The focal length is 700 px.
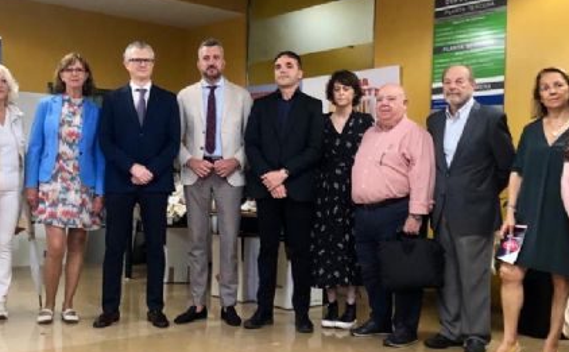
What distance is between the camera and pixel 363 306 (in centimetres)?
524

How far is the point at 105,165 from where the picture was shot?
13.1ft

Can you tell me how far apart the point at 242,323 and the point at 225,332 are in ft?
0.92

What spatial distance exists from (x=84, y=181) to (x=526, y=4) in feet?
11.4

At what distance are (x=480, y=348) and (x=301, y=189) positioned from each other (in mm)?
1252

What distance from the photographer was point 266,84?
755cm

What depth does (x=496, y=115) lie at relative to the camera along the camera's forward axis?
3.70m

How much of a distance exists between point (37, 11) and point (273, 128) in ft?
14.6

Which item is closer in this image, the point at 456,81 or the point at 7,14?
the point at 456,81

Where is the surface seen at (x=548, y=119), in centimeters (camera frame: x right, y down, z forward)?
(127, -27, 348)

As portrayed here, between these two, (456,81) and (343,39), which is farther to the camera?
(343,39)

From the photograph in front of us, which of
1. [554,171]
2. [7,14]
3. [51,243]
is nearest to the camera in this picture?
[554,171]

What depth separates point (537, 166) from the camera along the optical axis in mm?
3392

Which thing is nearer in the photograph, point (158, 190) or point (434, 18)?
point (158, 190)

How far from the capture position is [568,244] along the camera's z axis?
3295 millimetres

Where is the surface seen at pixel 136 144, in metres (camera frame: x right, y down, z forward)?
(-0.84, -0.18, 3.92)

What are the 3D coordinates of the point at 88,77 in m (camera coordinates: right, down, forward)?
(-1.17, -0.59, 4.10)

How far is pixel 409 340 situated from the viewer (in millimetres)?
3846

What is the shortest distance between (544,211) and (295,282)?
1400mm

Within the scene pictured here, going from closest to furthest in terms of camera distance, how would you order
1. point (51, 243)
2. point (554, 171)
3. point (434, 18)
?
1. point (554, 171)
2. point (51, 243)
3. point (434, 18)

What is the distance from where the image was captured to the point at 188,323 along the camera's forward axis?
4161mm

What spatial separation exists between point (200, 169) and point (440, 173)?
1.33 metres

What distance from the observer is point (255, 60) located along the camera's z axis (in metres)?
7.77
